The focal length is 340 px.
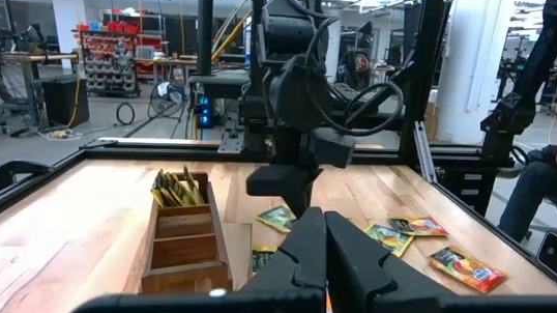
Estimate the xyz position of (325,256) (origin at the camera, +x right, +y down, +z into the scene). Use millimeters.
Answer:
(10, 22, 73)

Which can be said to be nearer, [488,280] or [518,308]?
[518,308]

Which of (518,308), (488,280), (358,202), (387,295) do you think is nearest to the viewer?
(518,308)

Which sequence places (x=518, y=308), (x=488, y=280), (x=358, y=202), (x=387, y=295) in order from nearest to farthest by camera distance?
(x=518, y=308), (x=387, y=295), (x=488, y=280), (x=358, y=202)

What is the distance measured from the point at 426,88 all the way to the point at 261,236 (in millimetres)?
473

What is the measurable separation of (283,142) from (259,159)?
356 millimetres

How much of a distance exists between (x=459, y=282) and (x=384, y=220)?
14.3cm

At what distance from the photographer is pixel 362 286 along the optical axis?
6.3cm

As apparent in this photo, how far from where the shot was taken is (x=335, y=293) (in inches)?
3.23

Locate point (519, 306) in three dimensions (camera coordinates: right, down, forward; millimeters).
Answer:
(26, 16, 35)

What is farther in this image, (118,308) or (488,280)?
(488,280)

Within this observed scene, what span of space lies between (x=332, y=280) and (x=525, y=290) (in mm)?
387

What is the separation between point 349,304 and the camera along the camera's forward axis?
0.236 ft

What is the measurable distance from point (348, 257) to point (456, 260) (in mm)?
393

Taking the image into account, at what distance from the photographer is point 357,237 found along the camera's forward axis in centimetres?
8.2

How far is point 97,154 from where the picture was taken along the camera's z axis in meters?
0.68

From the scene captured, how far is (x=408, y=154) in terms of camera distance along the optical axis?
72.5cm

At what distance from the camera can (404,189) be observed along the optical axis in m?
0.59

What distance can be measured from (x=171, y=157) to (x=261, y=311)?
2.279 feet

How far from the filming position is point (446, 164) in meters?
0.73

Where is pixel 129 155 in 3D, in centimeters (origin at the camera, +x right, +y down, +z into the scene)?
(-29.7, -0.1, 68.9)

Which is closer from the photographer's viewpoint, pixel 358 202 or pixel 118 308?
pixel 118 308

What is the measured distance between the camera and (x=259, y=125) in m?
0.72
